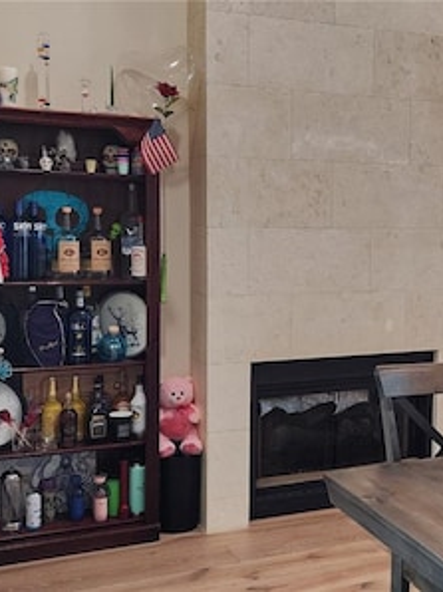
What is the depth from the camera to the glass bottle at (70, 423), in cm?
347.9
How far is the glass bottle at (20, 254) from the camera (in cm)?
330.3
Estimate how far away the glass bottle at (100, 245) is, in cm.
347.7
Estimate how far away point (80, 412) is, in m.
3.556
